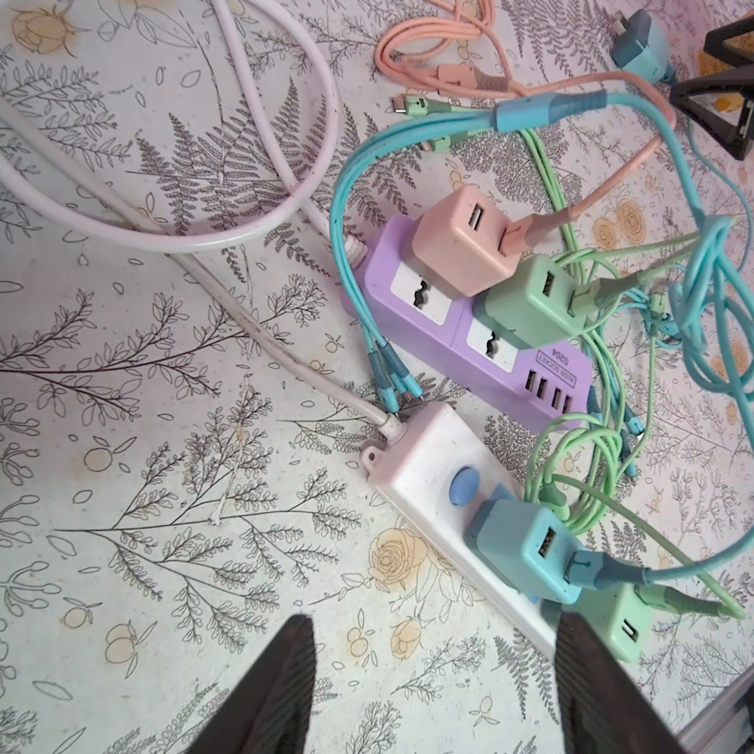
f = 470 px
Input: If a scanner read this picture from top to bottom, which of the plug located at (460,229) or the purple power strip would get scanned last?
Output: the purple power strip
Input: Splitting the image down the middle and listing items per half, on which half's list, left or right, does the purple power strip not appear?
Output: left
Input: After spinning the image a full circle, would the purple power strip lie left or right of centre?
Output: right
